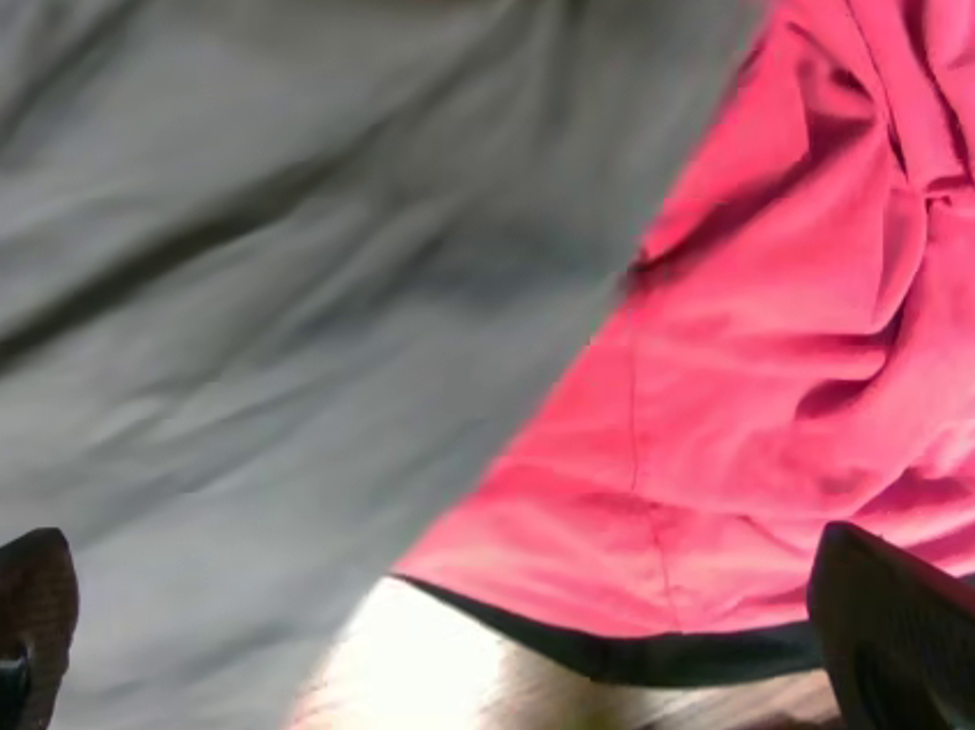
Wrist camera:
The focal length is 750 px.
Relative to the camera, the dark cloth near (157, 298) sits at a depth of 0.276 m.
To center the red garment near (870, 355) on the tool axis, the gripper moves 0.153 m to the right and 0.052 m down.
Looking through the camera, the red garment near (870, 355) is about 0.264 m away.
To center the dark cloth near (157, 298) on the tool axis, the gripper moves 0.104 m to the left and 0.038 m down.
